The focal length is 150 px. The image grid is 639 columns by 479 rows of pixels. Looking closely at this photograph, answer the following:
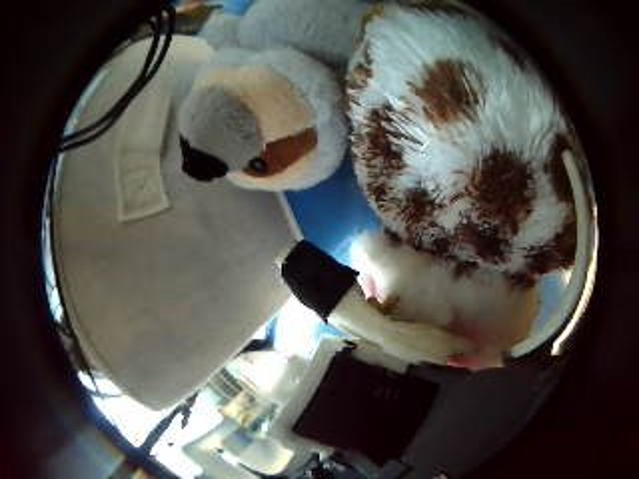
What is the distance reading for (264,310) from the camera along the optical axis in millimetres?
86

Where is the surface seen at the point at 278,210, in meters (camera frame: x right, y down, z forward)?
(-0.030, -0.019, 0.112)

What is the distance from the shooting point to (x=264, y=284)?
0.295 ft

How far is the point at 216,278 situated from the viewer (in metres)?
0.067

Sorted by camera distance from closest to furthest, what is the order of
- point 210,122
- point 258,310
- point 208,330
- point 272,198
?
point 210,122, point 208,330, point 258,310, point 272,198

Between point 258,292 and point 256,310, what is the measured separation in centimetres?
1.1

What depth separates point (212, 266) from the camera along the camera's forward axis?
6.6cm

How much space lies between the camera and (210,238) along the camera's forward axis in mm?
69

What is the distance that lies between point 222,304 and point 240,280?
0.017 meters

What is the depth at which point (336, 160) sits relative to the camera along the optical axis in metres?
0.062

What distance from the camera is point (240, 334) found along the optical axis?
69 mm

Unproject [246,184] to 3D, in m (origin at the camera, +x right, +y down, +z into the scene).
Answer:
(-0.039, -0.028, 0.076)

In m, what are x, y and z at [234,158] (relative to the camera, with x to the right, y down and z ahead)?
(-0.031, -0.028, 0.048)

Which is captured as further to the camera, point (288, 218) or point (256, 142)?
point (288, 218)

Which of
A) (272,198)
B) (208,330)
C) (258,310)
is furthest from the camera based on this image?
(272,198)

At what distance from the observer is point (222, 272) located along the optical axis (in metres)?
0.070

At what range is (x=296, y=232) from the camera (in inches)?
4.83

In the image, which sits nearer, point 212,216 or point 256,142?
point 256,142

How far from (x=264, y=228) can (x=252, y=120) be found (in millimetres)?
69

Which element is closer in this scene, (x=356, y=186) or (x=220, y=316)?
(x=220, y=316)

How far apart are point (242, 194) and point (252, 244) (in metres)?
0.033

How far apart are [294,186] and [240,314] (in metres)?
0.075

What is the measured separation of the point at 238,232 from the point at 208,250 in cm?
2.1
